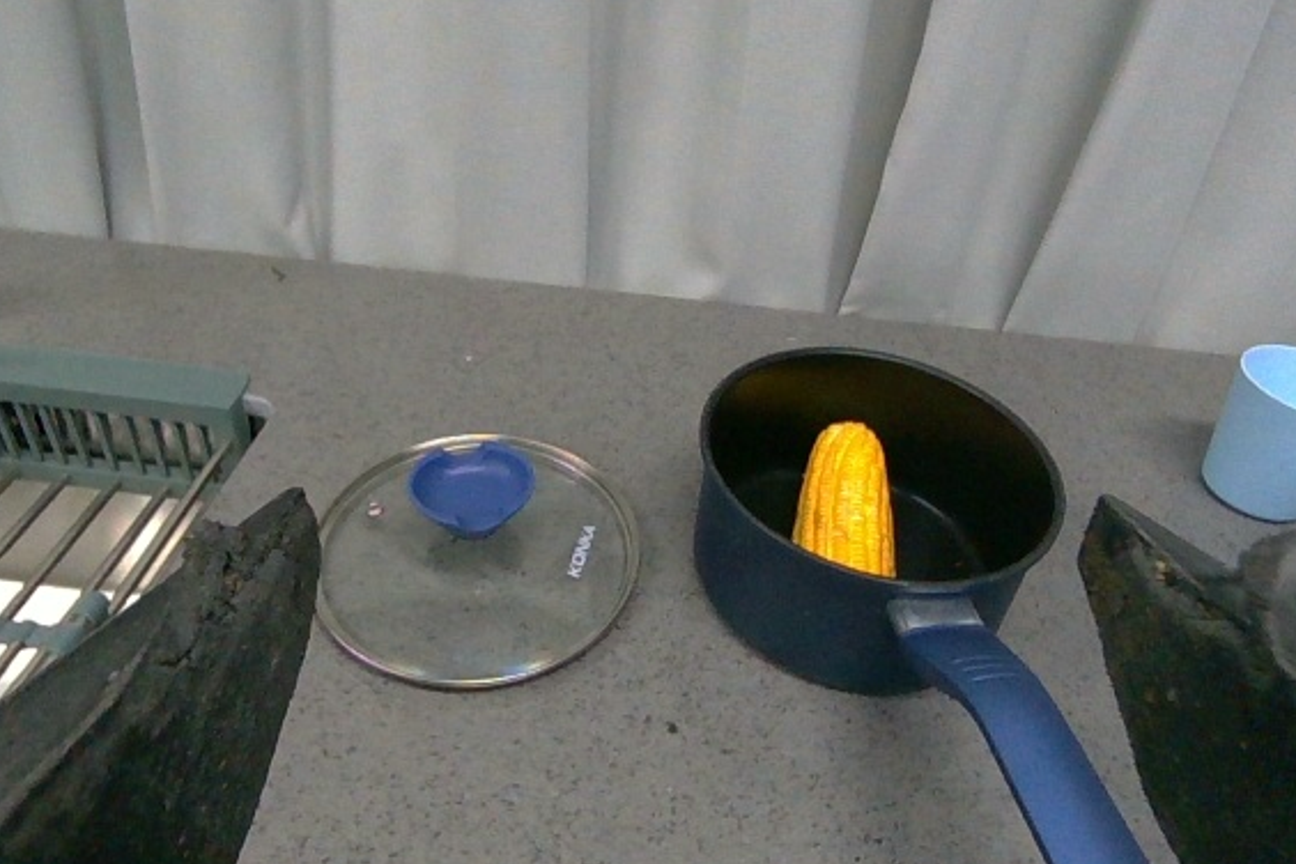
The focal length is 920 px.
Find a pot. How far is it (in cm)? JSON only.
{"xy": [973, 479], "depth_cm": 49.1}
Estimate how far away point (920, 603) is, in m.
0.369
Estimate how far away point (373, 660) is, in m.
0.421
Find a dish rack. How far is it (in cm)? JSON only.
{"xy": [54, 492], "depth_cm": 60.1}
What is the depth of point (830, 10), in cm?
58.0
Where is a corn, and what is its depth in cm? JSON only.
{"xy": [846, 525], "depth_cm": 42.1}
